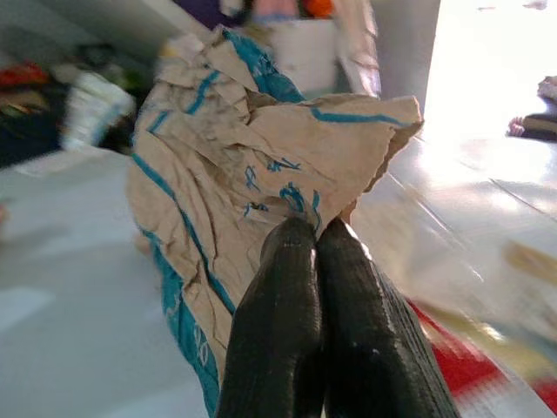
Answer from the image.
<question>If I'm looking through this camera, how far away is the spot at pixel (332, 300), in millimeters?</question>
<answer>64</answer>
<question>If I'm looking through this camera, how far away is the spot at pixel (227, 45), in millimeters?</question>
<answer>141</answer>
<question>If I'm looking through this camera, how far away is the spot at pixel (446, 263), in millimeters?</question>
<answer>269</answer>
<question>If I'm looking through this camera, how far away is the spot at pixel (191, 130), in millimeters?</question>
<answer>150</answer>
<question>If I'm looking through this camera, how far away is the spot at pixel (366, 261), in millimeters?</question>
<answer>71</answer>
